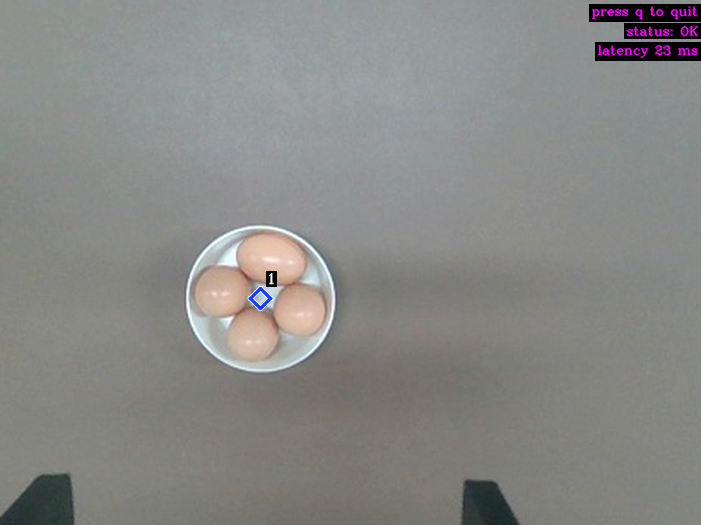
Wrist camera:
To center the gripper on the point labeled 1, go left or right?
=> Confirmed: left.
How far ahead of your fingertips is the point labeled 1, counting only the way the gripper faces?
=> Something like 40.5 centimeters.
